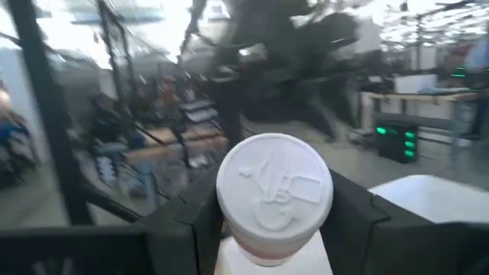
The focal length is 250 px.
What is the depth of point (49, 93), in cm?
51.1
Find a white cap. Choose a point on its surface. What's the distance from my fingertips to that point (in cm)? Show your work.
Where the fingertips would meet: at (269, 181), depth ≈ 10.9 cm
White cap: at (273, 176), depth ≈ 8.7 cm
Ahead = object depth − fingertip depth = 8.7 − 10.9 = -2.2 cm
Right of the fingertips ≈ -0.1 cm
Down from the fingertips ≈ -0.5 cm
Straight-line distance = √(ahead² + right² + down²) = √((-2.2)² + (-0.1)² + (-0.5)²) = 2.3 cm
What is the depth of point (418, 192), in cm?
42.5
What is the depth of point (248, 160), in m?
0.090
